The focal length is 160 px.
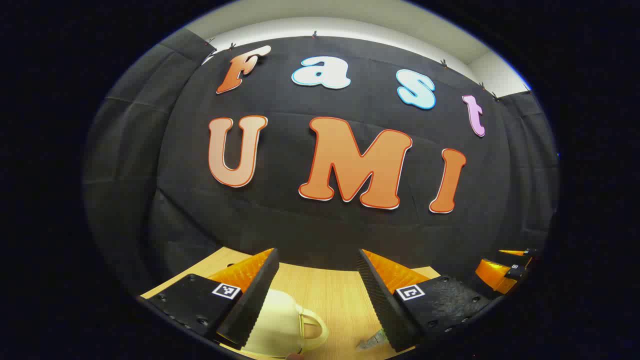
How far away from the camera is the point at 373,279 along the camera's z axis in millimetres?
93

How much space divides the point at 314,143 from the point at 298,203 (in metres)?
0.266

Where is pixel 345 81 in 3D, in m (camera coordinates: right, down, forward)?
(0.112, -0.492, 0.542)

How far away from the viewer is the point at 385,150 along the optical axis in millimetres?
557

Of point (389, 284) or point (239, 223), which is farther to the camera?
point (239, 223)

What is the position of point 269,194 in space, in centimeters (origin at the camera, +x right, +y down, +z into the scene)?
(-19.5, 4.8, 61.1)

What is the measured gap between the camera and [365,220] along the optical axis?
0.609 metres

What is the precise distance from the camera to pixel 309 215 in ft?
2.040

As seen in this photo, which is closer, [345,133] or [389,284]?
[389,284]

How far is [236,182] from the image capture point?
0.592m

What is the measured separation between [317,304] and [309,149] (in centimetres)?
69.4

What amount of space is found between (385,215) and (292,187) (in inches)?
15.62

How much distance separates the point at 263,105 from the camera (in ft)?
1.868

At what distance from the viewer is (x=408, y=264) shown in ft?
2.019

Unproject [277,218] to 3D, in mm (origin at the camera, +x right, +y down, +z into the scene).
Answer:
(-169, 165, 629)

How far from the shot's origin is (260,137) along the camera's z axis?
0.582m

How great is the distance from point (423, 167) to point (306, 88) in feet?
1.987

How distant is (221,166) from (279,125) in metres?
0.314

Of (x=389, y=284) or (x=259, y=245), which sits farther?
(x=259, y=245)

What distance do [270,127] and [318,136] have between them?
0.197m

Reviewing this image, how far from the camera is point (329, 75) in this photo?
542 millimetres
